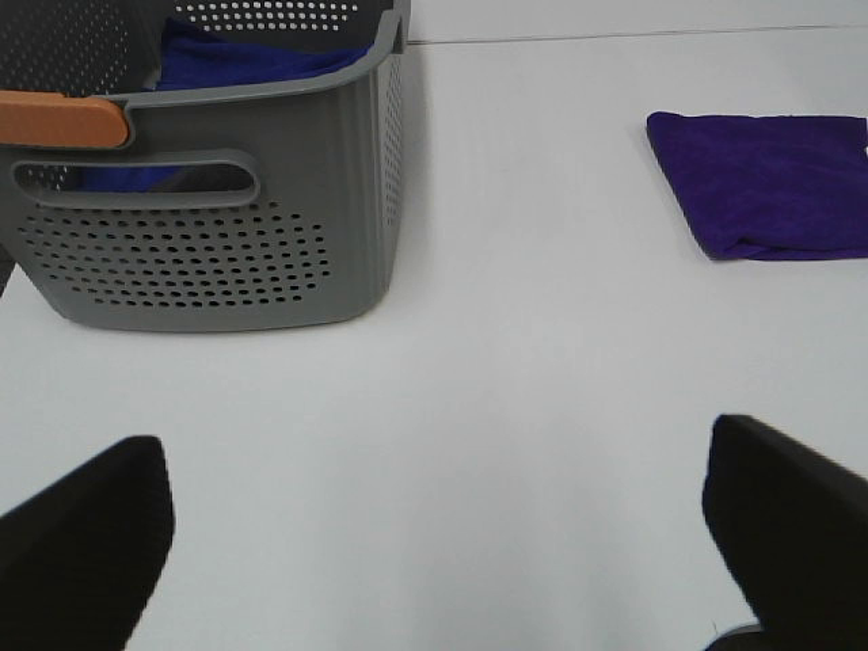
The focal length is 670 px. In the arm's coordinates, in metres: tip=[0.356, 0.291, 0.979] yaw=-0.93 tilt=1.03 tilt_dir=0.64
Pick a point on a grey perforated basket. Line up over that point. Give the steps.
Grey perforated basket: at (219, 244)
Spot straight below the gripper: below the image
Offset right in the image: about -0.114 m
Offset up in the image: about 0.206 m
Image right, in the arm's axes = (cos(yaw), sin(yaw)) = (cos(-0.93), sin(-0.93)) = (0.598, -0.802)
Image up, in the arm's axes = (-sin(yaw), cos(yaw)) = (0.802, 0.598)
Move = offset right * image right + offset up * image up = -0.114 * (0.598, -0.802) + 0.206 * (0.802, 0.598) = (0.097, 0.215) m
Target = tip + move = (0.356, 0.291) + (0.097, 0.215) = (0.453, 0.506) m
Length of the move = sqrt(0.097^2 + 0.215^2) = 0.236 m
Lined up before moving (within 0.02 m)? 0.236 >= 0.02, so no
